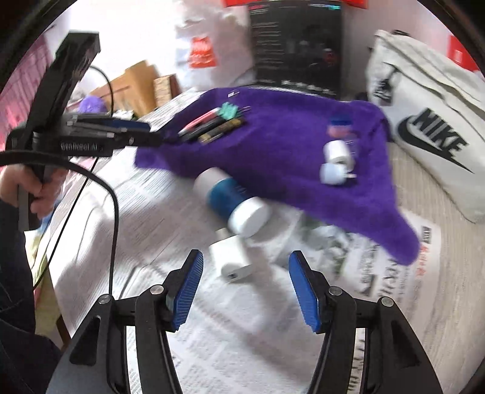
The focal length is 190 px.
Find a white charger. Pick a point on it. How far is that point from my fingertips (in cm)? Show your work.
Where the fingertips would meet: at (248, 257), depth ≈ 12.9 cm
White charger: at (232, 258), depth ≈ 13.9 cm
Ahead = object depth - fingertip depth = 13.9 - 12.9 = 1.0 cm
Right of the fingertips ≈ -1.2 cm
Down from the fingertips ≈ 0.3 cm
Distance = √(ahead² + right² + down²) = √(1.0² + (-1.2)² + 0.3²) = 1.6 cm
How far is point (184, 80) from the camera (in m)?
0.428
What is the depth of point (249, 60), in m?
0.358
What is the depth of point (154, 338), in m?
0.046
